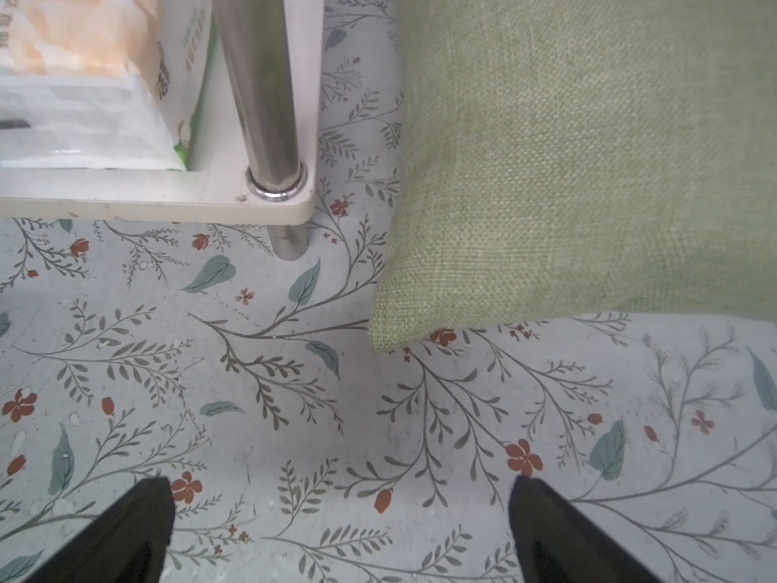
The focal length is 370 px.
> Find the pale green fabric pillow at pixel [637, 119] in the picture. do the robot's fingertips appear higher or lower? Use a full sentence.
In the picture, the robot's fingertips appear lower than the pale green fabric pillow at pixel [637, 119].
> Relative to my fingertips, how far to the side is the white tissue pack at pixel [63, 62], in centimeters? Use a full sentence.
With respect to the gripper tips, the lateral displacement of the white tissue pack at pixel [63, 62] is 10 centimeters to the left.
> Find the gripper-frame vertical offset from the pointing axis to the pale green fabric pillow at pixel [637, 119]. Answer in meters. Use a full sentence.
The up/down offset of the pale green fabric pillow at pixel [637, 119] from the tool axis, in the gripper's own frame, is 0.08 meters up.
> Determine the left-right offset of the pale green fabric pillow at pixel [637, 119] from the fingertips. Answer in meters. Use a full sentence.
The horizontal offset in the image from the tool tip to the pale green fabric pillow at pixel [637, 119] is 0.11 meters to the right.
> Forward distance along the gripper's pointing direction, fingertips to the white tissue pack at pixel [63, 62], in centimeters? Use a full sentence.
For the fingertips to be even with the white tissue pack at pixel [63, 62], the arm must advance 9 centimeters.
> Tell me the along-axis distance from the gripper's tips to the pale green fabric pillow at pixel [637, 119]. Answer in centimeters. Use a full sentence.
In the pointing direction, the distance still to close between the jaws and the pale green fabric pillow at pixel [637, 119] is 9 centimeters.
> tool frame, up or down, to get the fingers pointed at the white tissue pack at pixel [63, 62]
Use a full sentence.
To aim directly at the white tissue pack at pixel [63, 62], the end effector must shift, in its own frame, up.
